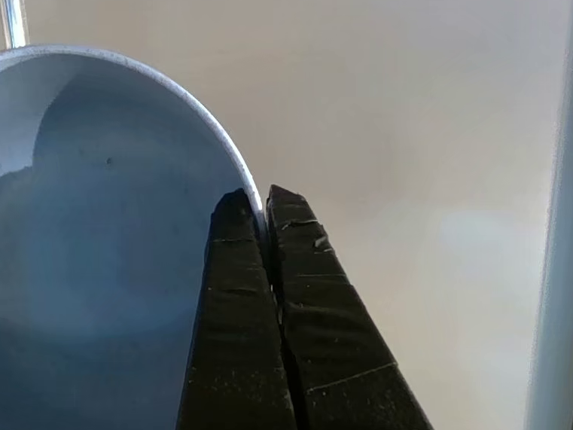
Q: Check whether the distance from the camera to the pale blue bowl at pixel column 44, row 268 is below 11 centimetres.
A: No.
